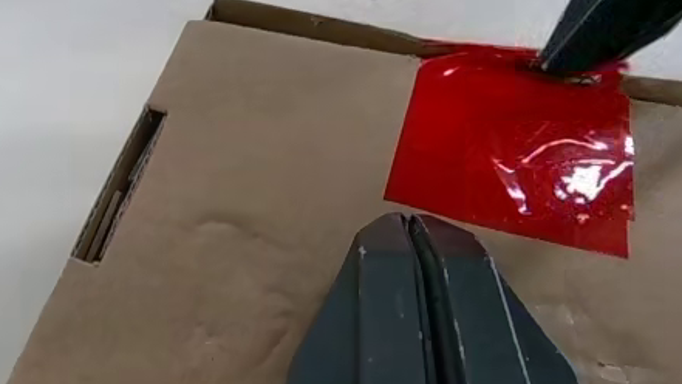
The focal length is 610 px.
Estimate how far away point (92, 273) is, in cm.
9.7
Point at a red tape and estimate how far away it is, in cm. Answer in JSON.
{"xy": [520, 149], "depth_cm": 11.5}
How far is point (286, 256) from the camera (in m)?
0.101
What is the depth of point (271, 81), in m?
0.121
